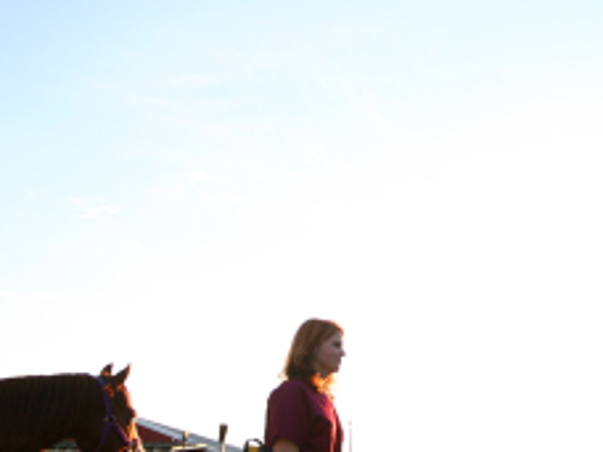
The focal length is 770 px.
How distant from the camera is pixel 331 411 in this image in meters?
3.20

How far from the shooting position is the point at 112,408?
440cm

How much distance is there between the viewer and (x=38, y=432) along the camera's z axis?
4.17 metres

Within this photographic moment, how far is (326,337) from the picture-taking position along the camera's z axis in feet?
10.8

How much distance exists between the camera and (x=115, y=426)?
14.1ft
